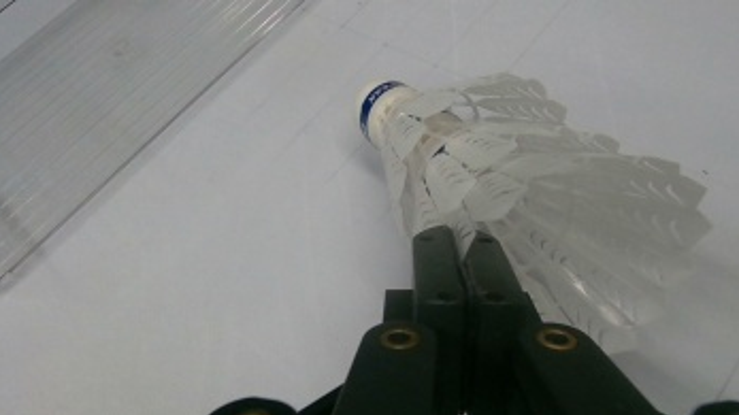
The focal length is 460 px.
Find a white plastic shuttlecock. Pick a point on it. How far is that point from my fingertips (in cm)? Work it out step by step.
Where the fingertips would meet: pixel (450, 290), depth: about 11.2 cm
White plastic shuttlecock: pixel (605, 277), depth: about 12.6 cm
Ahead = object depth - fingertip depth = 12.6 - 11.2 = 1.4 cm
Right of the fingertips: about 4.4 cm
Down from the fingertips: about -0.2 cm
Distance = sqrt(ahead^2 + right^2 + down^2) = sqrt(1.4^2 + 4.4^2 + (-0.2)^2) = 4.6 cm
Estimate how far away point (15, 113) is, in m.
0.252
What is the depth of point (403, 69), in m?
0.207
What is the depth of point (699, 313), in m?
0.138
